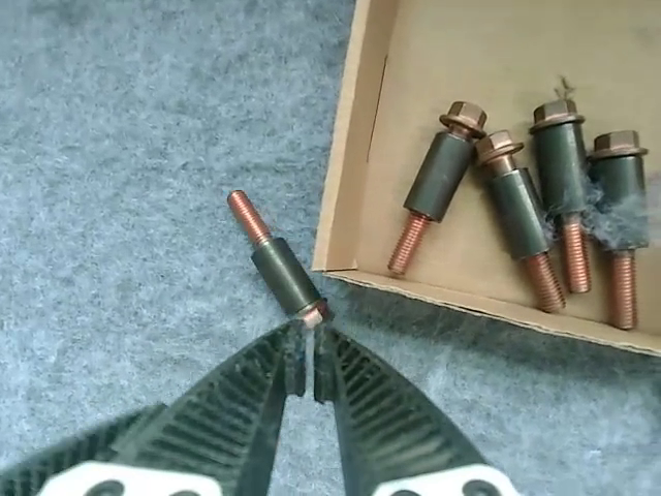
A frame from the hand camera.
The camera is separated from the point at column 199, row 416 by 8.8 centimeters.
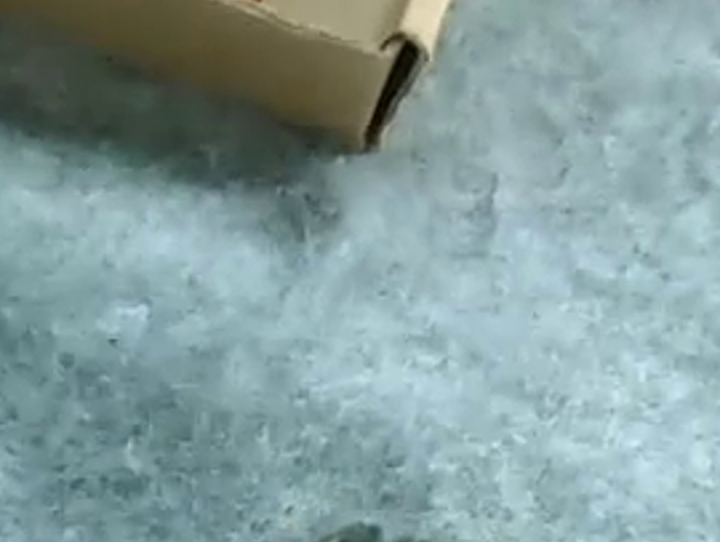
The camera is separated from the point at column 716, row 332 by 21.1 centimeters.
